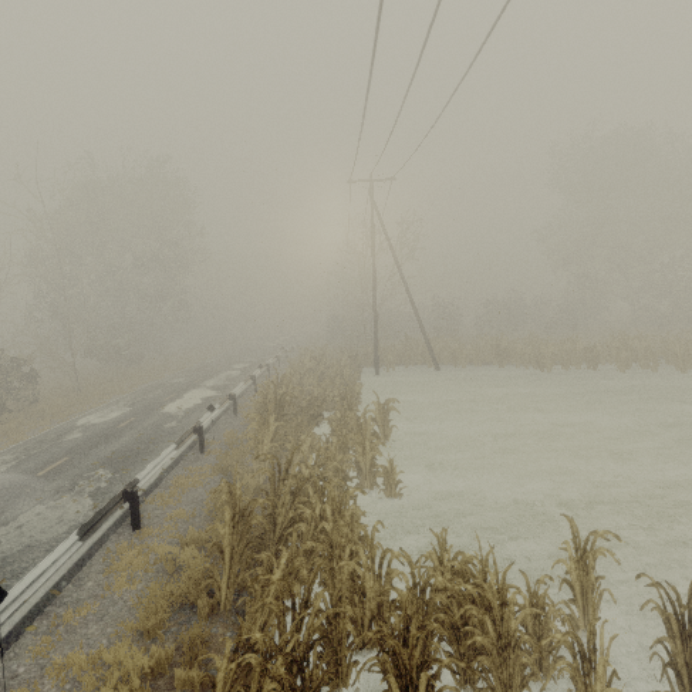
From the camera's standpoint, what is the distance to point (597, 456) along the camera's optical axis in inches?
565

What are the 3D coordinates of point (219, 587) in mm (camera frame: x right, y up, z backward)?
(-1987, -3684, -7229)

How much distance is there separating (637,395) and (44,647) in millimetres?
21463

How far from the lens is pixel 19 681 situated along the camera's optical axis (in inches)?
238

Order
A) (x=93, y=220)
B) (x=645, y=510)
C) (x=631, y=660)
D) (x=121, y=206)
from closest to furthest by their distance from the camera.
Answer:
(x=631, y=660), (x=645, y=510), (x=93, y=220), (x=121, y=206)

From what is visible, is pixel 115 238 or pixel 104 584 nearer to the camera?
pixel 104 584

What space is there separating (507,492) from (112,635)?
932 centimetres

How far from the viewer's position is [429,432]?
1767 centimetres

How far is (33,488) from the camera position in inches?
472

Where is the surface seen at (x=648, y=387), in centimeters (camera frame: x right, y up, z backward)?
(1316, -168, -2153)

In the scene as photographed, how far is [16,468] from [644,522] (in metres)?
16.9

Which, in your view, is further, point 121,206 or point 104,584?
point 121,206

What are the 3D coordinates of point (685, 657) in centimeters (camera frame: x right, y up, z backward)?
(355, -326, -550)

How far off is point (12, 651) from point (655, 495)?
13088 mm

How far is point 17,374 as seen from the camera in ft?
76.8

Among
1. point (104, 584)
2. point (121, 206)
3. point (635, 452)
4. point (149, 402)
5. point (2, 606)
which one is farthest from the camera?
point (121, 206)

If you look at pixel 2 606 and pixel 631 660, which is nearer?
pixel 2 606

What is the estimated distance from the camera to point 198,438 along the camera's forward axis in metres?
16.3

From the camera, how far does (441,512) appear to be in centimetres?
1144

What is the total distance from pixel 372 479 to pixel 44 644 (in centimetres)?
731
